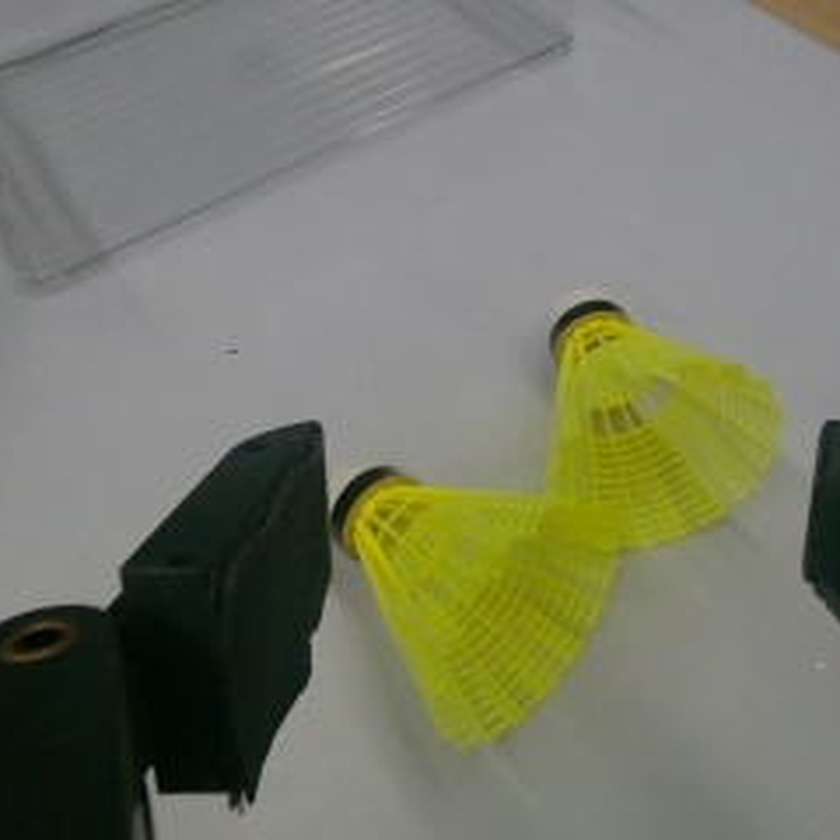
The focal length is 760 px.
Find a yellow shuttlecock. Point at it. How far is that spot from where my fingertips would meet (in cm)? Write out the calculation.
Where the fingertips would meet: pixel (562, 464), depth ≈ 11.2 cm
Yellow shuttlecock: pixel (666, 428), depth ≈ 22.9 cm
Ahead = object depth − fingertip depth = 22.9 − 11.2 = 11.7 cm
Right of the fingertips ≈ 4.0 cm
Down from the fingertips ≈ -0.4 cm
Straight-line distance = √(ahead² + right² + down²) = √(11.7² + 4.0² + (-0.4)²) = 12.4 cm
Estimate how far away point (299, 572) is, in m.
0.08
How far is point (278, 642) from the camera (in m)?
0.08
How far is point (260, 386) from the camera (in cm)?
25.2
